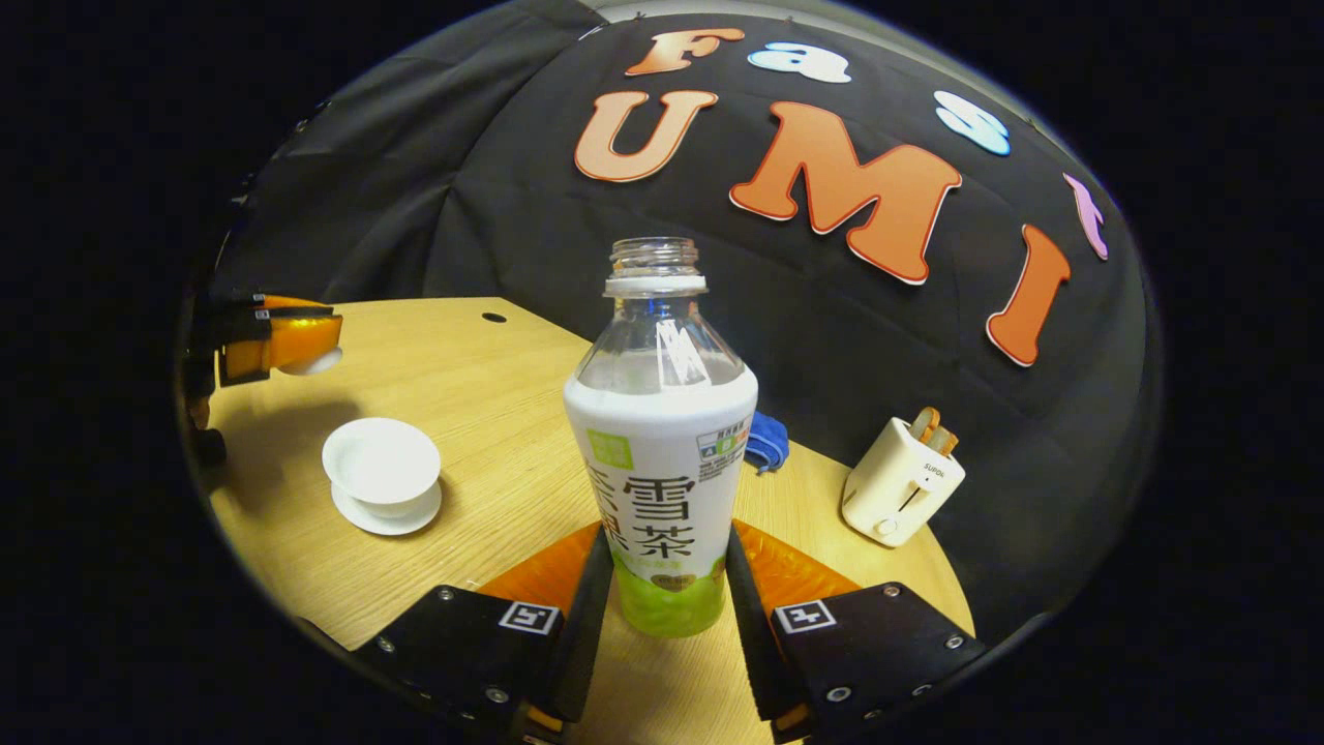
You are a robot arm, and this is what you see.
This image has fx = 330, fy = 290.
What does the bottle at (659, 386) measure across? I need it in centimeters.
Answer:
Probably around 4.7 centimeters.
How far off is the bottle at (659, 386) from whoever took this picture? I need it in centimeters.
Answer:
Looks like 7.8 centimeters.
